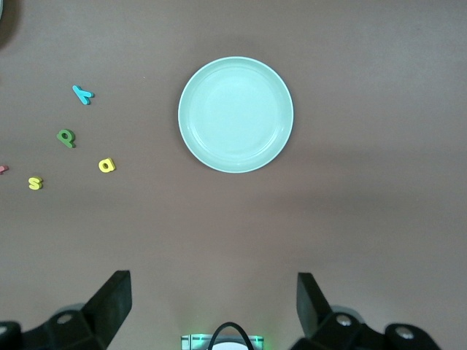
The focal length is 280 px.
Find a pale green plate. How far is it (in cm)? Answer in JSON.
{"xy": [236, 114], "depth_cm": 50.5}
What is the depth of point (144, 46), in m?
0.47
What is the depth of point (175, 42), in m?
0.47
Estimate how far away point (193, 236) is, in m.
0.59
